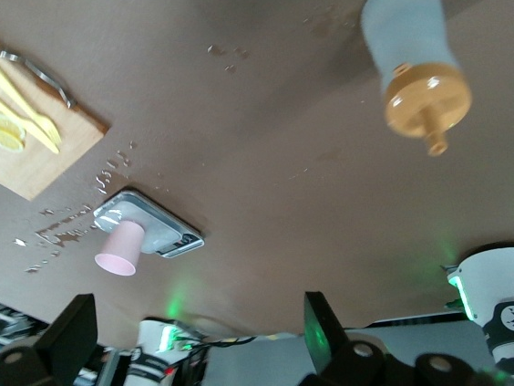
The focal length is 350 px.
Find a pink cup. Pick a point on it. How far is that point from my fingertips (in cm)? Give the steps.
Where the fingertips would meet: pixel (201, 296), depth ≈ 16.4 cm
Pink cup: pixel (118, 257), depth ≈ 61.5 cm
Forward = object depth - fingertip depth = 61.5 - 16.4 = 45.1 cm
Right of the fingertips ≈ -17.5 cm
Down from the fingertips ≈ 9.6 cm
Total distance = √(forward² + right² + down²) = √(45.1² + (-17.5)² + 9.6²) = 49.3 cm
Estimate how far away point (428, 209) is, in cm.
55.8
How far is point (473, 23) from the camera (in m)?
0.347
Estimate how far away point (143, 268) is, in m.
0.944
